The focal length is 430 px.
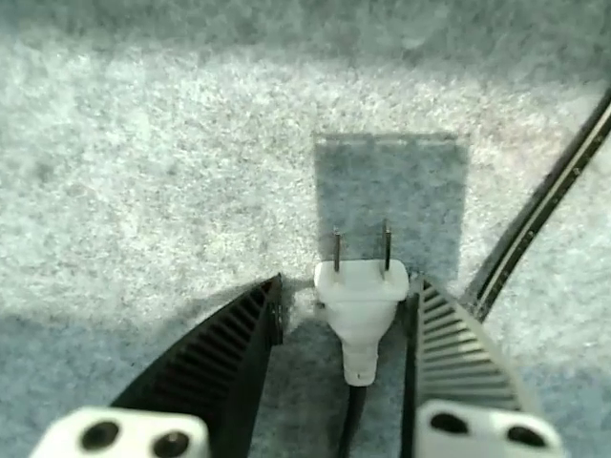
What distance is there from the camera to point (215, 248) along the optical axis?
11.9 centimetres

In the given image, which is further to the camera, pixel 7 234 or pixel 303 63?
pixel 7 234

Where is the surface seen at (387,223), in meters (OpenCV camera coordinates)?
(0.021, -0.002, 0.114)

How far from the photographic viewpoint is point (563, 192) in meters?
0.11

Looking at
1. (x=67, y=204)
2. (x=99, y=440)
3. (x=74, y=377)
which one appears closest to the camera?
(x=99, y=440)

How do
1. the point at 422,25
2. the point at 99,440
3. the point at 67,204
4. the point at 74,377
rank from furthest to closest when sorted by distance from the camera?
the point at 74,377
the point at 67,204
the point at 422,25
the point at 99,440

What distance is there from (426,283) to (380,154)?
38 millimetres

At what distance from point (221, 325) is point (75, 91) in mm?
64

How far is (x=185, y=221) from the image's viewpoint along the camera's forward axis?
116 millimetres

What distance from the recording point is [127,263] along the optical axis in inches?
4.82

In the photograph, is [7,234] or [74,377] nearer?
[7,234]

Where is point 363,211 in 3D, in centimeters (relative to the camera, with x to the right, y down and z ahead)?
(1.5, -0.5, 11.3)

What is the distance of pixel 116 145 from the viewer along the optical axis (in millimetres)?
106

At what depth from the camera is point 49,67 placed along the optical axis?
3.87 inches

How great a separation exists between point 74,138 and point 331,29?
0.219ft

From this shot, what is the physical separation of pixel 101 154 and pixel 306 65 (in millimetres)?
55

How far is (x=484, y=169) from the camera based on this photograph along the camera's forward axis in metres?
0.11

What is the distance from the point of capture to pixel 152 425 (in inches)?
2.84

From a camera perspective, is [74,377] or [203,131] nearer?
[203,131]

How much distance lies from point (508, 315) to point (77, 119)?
12.7 centimetres

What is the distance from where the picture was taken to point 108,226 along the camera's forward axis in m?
0.12

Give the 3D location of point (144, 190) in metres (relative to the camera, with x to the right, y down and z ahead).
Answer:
(-0.042, -0.010, 0.112)

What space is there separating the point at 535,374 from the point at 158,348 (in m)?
0.12
